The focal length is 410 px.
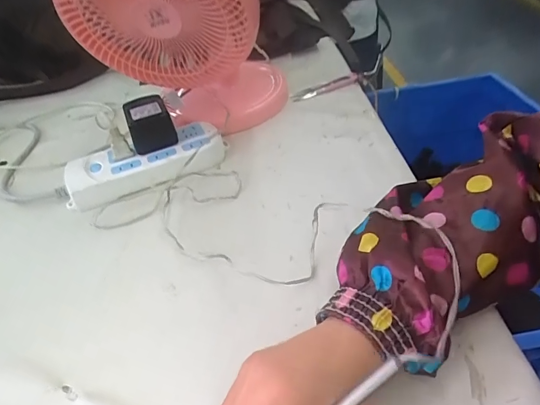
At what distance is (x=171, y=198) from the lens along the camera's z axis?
441mm

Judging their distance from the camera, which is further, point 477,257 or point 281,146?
point 281,146

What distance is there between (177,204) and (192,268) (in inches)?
3.48

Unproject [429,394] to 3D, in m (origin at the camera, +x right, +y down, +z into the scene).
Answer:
(0.102, 0.124, 0.267)

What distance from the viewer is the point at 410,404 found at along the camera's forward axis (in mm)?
263

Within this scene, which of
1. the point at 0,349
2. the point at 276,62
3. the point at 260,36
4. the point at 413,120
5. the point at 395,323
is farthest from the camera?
the point at 413,120

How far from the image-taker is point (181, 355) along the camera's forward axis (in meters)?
0.31

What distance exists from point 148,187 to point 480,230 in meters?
0.35

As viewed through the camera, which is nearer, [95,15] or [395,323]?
[395,323]

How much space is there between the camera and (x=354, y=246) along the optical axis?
29.1 centimetres

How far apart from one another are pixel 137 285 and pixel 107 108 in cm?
40.8

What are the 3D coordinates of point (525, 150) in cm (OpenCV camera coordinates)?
(18.1, -3.7, 29.4)

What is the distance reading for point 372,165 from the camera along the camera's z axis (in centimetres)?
46.0

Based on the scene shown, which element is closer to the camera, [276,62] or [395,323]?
[395,323]

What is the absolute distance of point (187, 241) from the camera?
0.40 metres

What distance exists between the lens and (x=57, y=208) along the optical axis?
465mm

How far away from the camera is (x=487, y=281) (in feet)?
0.90

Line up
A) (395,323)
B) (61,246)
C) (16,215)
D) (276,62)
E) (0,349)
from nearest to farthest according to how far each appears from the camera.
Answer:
(395,323)
(0,349)
(61,246)
(16,215)
(276,62)

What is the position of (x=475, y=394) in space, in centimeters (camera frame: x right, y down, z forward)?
(13.0, 12.2, 26.2)

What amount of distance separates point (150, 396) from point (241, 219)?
187 mm

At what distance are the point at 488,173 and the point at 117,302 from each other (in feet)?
1.02

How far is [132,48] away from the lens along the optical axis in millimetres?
540

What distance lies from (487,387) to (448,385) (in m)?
0.02
